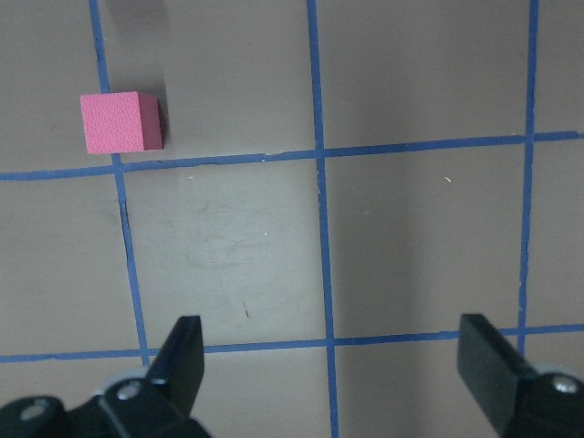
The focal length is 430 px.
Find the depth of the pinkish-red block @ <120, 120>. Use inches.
Roughly 17.2 in.

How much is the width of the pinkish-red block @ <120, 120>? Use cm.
7.6 cm

